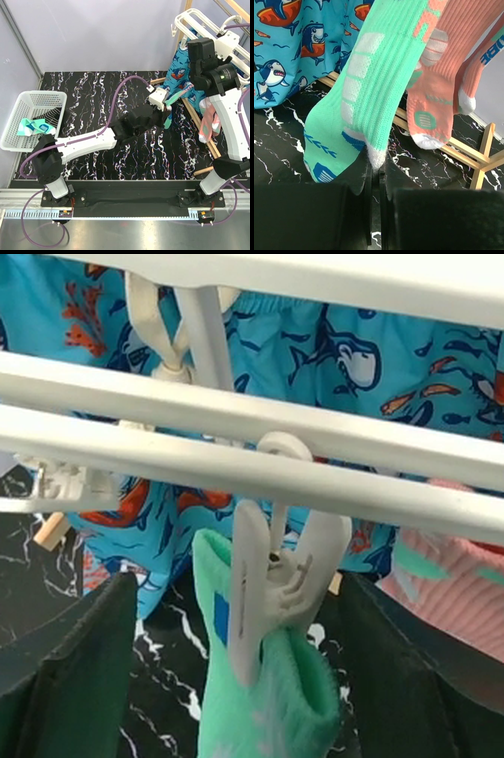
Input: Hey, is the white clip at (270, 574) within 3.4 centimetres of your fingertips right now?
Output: Yes
